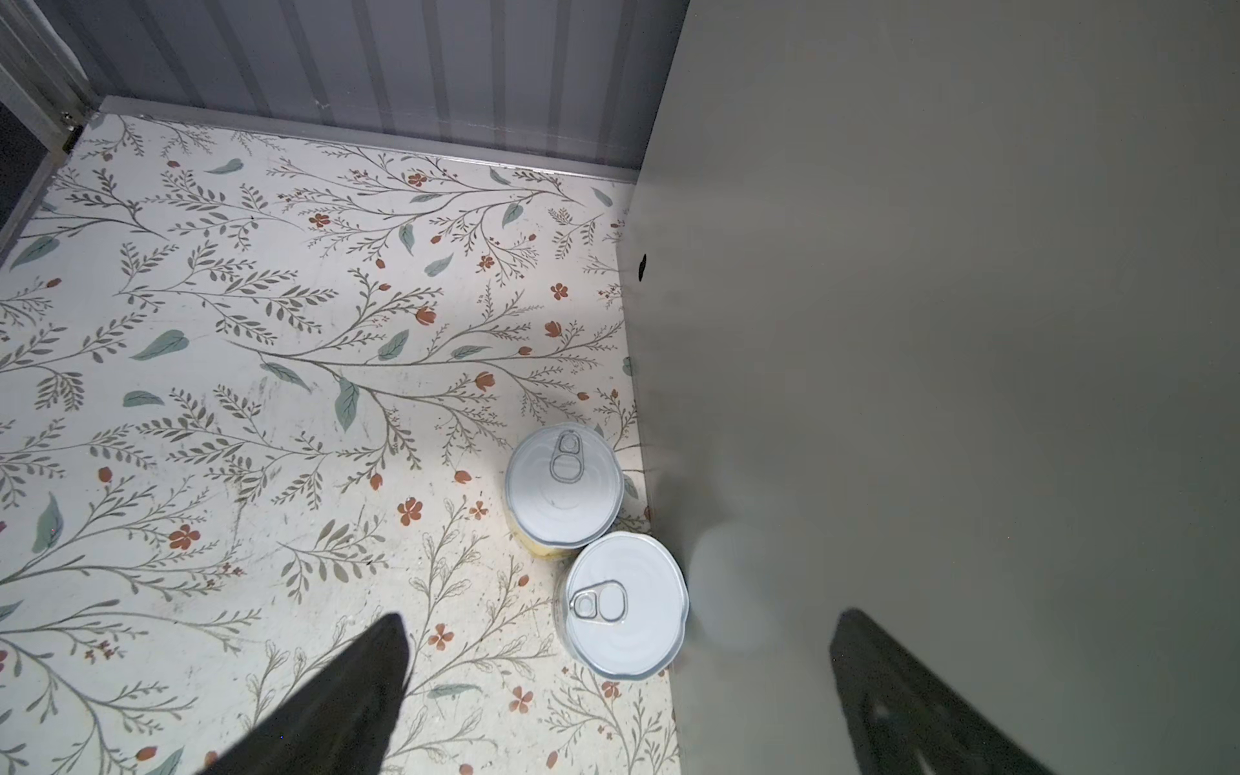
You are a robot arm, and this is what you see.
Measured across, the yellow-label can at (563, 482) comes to 0.074 meters.
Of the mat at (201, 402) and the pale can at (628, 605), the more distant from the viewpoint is the mat.
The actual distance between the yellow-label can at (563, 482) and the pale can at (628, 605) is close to 0.077 meters.
